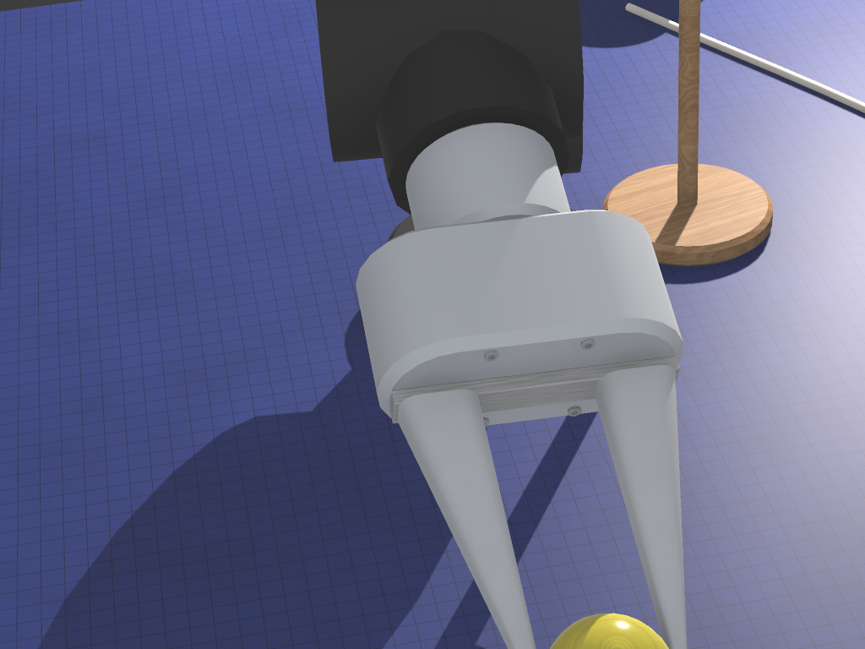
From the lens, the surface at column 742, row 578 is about 90.0 cm away.
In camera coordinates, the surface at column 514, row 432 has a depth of 100.3 cm.
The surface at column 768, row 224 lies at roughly 113.4 cm from the camera.
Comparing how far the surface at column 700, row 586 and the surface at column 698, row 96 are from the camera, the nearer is the surface at column 700, row 586.
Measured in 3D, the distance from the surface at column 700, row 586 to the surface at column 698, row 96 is 33.3 cm.
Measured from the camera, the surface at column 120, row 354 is 108.6 cm away.
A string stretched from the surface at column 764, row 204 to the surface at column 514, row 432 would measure 24.9 cm.
